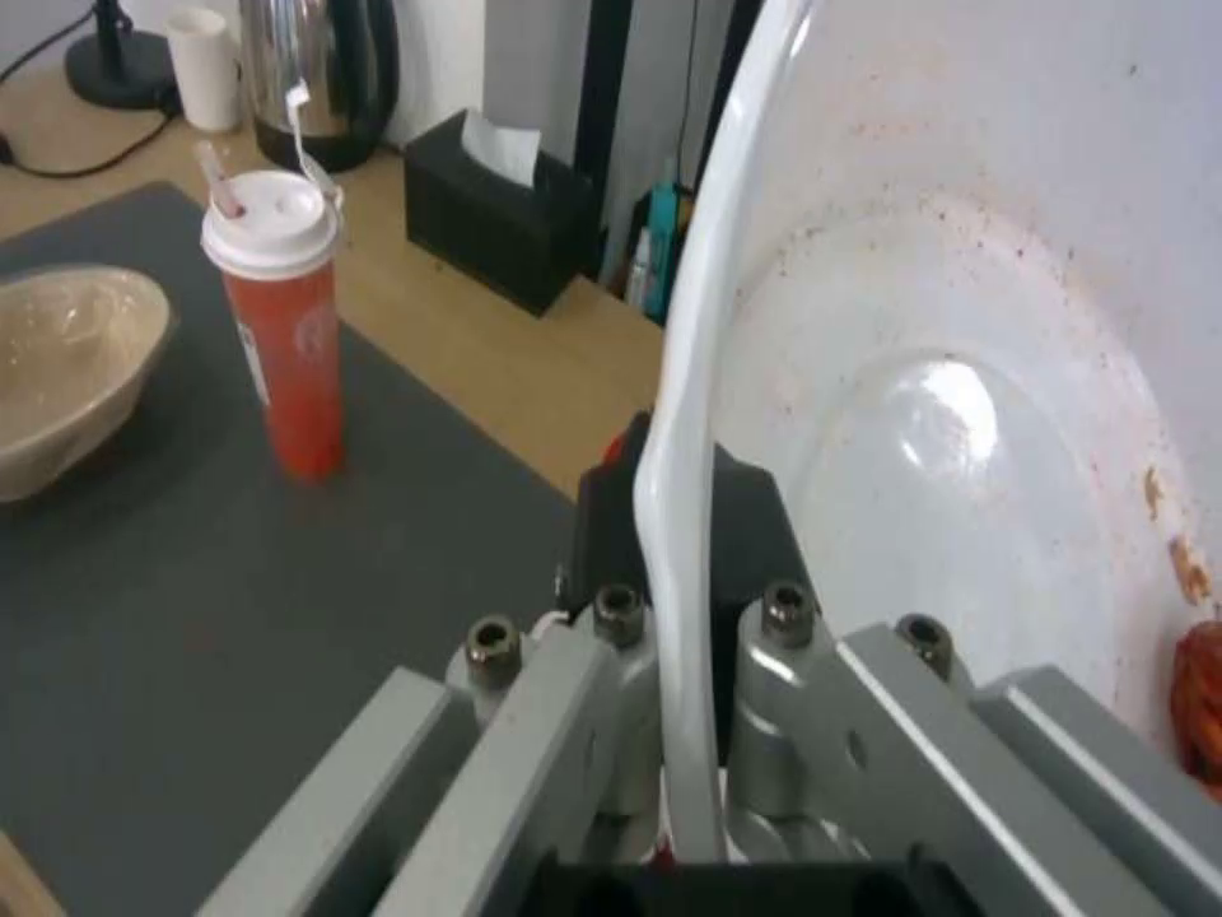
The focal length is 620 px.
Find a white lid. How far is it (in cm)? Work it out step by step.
Position in the image: (287, 231)
Opposite edges: (265, 280), (276, 171)
Apparent size = √((276 - 265)² + (280 - 171)²) = 110 px
Real size ≈ 8.1 cm
Distance from the camera = focal length · real size / apparent size = 620 · 8.1 / 110 = 45.7 cm
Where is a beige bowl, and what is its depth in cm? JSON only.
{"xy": [83, 329], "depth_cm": 54.6}
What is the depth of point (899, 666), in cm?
7.7
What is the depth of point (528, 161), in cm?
73.7
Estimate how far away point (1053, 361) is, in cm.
17.9
